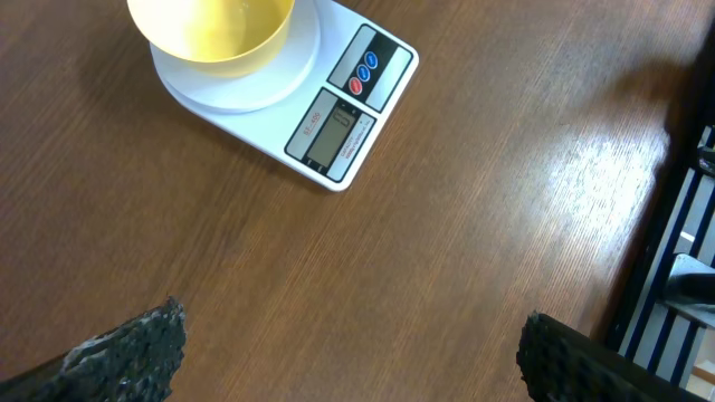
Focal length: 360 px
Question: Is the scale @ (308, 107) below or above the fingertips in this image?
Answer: above

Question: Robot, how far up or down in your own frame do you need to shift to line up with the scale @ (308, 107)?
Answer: 0.8cm up

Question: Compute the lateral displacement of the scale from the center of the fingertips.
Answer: 4.2cm to the left

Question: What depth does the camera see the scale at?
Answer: 31.1cm

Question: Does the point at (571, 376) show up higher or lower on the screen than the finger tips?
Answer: lower

